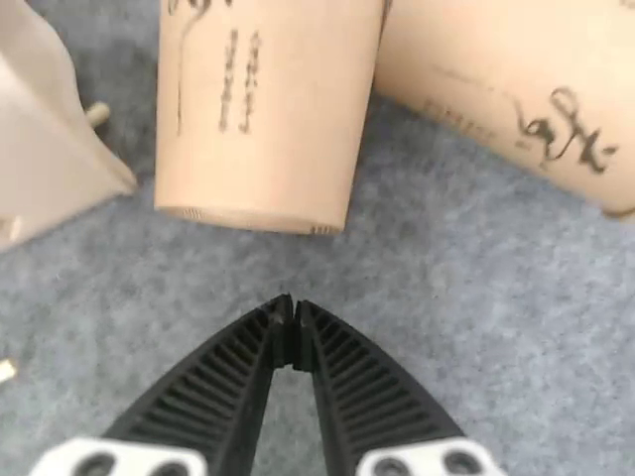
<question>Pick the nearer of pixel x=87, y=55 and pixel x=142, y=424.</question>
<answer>Pixel x=142, y=424</answer>
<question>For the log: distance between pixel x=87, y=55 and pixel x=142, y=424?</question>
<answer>144 mm</answer>
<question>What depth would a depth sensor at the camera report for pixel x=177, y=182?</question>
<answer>107 mm</answer>
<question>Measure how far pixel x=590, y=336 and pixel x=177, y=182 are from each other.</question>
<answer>139 mm</answer>
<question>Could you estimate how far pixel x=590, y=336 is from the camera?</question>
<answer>150 mm</answer>
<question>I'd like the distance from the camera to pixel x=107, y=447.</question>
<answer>73 mm</answer>
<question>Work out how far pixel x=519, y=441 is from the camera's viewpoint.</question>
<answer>143 mm</answer>
